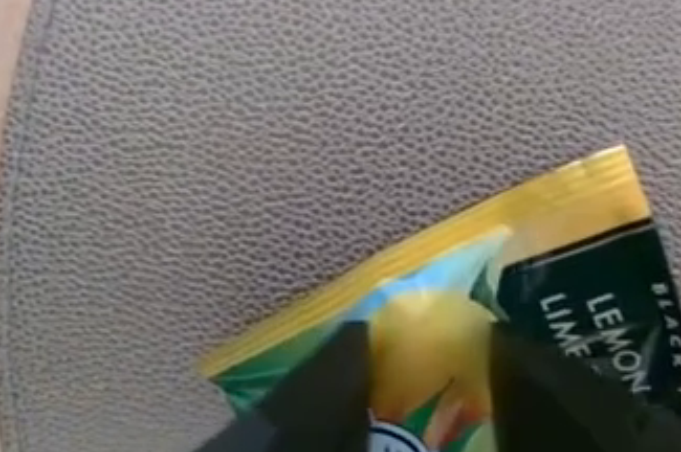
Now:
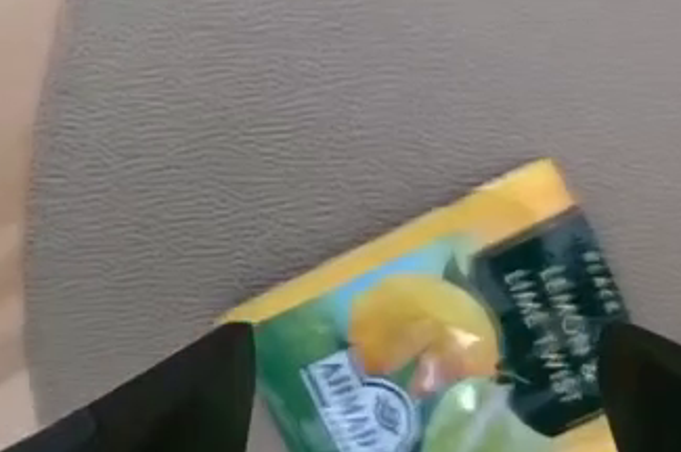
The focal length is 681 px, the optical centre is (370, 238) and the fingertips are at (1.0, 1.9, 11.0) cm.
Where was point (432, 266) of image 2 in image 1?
[460, 283]
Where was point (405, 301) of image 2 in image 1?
[427, 326]
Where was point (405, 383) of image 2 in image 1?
[420, 431]
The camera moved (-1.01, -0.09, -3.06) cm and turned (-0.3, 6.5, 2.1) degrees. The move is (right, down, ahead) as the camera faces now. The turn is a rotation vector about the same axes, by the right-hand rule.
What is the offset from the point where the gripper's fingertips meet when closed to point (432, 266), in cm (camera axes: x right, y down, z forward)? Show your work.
Same point in image 1: (460, 283)
Lens distortion: small
With the camera's turn undone = (460, 283) rotated by (0.3, -6.5, -2.1) degrees = (384, 277)
Disparity in x = 384 − 432 = -48 px
Pixels from centre = 384 − 370 = 14 px
Depth = (focal length × move right − pixels from centre × move ahead) / disparity = (681 × (-1.01) − 14 × (-3.06)) / (-48) = (-687.81 − (-42.84)) / (-48) = -644.97 / (-48) = 13.4 cm
Right of the camera = (x − centre x) × depth / focal length = (432 − 370) × 13.4 / 681 = 1.2 cm
Down from the camera = (y − centre y) × depth / focal length = (266 − 238) × 13.4 / 681 = 0.6 cm
From the fingertips = (right, down, depth) − fingertips = (1.2, 0.6, 13.4) − (1.0, 1.9, 11.0) = (0.2, -1.3, 2.4) cm
Is that point where the fingertips would close? no
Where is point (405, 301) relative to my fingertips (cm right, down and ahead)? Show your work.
Same point in image 1: (427, 326)
Lens distortion: small
With the camera's turn undone = (427, 326) rotated by (0.3, -6.5, -2.1) degrees = (353, 321)
Disparity in x = 353 − 405 = -52 px
Pixels from centre = 353 − 370 = -17 px
Depth = (focal length × move right − pixels from centre × move ahead) / disparity = (681 × (-1.01) − (-17) × (-3.06)) / (-52) = (-687.81 − 52.02) / (-52) = -739.83 / (-52) = 14.2 cm
Right of the camera = (x − centre x) × depth / focal length = (405 − 370) × 14.2 / 681 = 0.7 cm
Down from the camera = (y − centre y) × depth / focal length = (301 − 238) × 14.2 / 681 = 1.3 cm
From the fingertips = (right, down, depth) − fingertips = (0.7, 1.3, 14.2) − (1.0, 1.9, 11.0) = (-0.3, -0.6, 3.2) cm
Is that point where the fingertips would close? no
